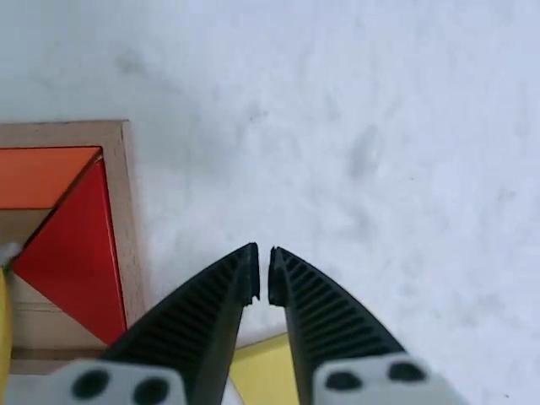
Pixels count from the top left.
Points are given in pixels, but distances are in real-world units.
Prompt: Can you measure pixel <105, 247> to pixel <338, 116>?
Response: The distance of pixel <105, 247> from pixel <338, 116> is about 110 millimeters.

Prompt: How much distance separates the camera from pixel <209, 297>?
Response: The range from the camera to pixel <209, 297> is 102 millimeters.

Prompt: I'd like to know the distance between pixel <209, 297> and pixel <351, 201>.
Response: Between pixel <209, 297> and pixel <351, 201>, the distance is 79 millimeters.

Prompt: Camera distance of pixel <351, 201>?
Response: Measured from the camera, pixel <351, 201> is 159 millimeters away.

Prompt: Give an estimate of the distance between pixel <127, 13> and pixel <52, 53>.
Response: Pixel <127, 13> and pixel <52, 53> are 34 millimeters apart.

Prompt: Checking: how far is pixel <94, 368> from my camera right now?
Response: From where the picture was taken, pixel <94, 368> is about 76 millimeters away.

